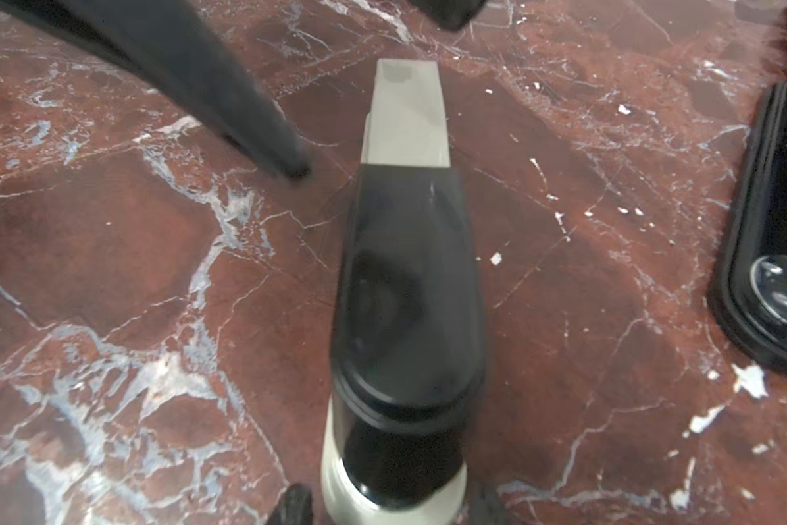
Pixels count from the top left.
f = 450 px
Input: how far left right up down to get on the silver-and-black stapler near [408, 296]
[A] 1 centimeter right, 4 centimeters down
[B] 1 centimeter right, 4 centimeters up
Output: [B] 1 centimeter right, 4 centimeters up
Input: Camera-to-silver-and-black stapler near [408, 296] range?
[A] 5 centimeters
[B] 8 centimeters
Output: [B] 8 centimeters
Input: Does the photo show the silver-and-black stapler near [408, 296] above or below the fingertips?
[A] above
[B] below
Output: [A] above
